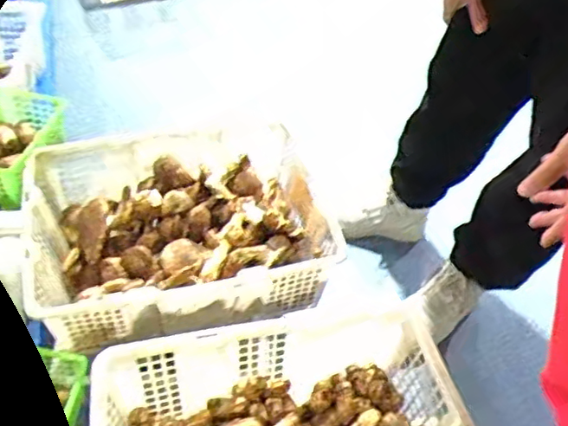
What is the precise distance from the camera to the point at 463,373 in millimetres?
1127

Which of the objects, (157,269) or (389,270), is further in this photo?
(389,270)

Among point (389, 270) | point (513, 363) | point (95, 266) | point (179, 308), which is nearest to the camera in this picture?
point (179, 308)

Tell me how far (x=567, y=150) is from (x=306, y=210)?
19.73 inches

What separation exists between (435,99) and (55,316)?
666 millimetres

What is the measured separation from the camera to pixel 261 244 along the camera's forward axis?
37.76 inches

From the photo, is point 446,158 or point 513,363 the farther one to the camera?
point 513,363

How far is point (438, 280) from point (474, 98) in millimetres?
359

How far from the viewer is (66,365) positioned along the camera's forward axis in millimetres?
879

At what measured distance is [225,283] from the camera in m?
0.86

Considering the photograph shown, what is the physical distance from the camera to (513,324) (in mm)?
1127

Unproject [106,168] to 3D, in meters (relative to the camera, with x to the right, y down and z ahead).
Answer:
(-0.325, -0.081, 1.068)

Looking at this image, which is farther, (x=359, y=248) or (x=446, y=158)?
(x=359, y=248)

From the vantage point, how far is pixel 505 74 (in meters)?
0.92

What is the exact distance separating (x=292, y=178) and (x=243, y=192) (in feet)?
0.31

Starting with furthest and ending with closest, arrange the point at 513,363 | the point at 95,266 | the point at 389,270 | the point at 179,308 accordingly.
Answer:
the point at 389,270 → the point at 513,363 → the point at 95,266 → the point at 179,308

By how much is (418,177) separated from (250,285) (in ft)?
1.20

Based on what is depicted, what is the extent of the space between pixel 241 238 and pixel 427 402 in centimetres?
42.1

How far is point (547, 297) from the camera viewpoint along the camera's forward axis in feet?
3.68

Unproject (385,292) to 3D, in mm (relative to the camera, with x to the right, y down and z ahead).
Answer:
(215, 168, 1238)

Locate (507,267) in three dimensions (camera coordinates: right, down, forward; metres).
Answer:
(0.387, 0.094, 1.012)

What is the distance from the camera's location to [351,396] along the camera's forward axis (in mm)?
658

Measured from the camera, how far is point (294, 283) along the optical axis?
0.92m
